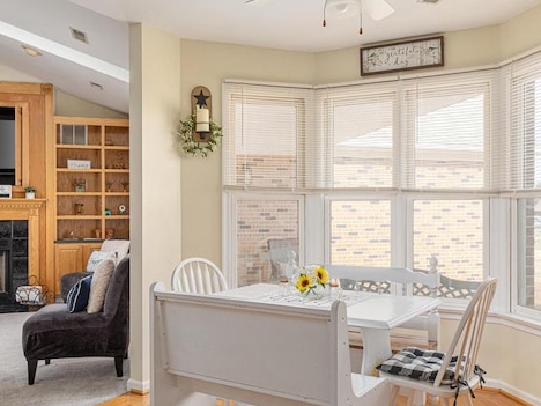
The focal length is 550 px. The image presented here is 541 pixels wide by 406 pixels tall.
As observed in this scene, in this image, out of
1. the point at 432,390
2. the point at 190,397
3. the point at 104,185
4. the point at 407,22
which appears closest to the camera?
the point at 432,390

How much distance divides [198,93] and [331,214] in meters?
1.39

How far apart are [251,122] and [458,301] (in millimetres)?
2064

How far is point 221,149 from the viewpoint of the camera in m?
4.27

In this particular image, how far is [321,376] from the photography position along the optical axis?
224cm

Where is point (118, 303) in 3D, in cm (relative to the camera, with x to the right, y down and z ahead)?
(-109, 72, 403)

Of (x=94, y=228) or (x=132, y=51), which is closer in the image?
(x=132, y=51)

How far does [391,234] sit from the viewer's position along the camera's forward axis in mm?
4137

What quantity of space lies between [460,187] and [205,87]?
2.04 meters

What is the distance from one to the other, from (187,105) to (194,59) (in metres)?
0.36

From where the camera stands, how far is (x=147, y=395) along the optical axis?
3749mm

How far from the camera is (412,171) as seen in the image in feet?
13.2

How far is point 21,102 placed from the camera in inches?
285

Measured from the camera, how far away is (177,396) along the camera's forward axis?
2.83m

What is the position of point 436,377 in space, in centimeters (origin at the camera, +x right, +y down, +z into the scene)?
(76, 81, 248)

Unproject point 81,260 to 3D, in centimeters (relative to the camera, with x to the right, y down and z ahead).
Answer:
(-243, 75, 728)

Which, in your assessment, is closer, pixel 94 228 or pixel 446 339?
pixel 446 339

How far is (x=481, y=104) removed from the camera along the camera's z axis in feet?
12.4

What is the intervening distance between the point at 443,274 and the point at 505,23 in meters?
1.79

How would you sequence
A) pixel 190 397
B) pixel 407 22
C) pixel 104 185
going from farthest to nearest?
pixel 104 185 → pixel 407 22 → pixel 190 397

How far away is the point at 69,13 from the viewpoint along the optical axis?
4123 mm

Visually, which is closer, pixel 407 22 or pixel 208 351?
pixel 208 351

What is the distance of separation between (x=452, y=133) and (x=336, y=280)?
135cm
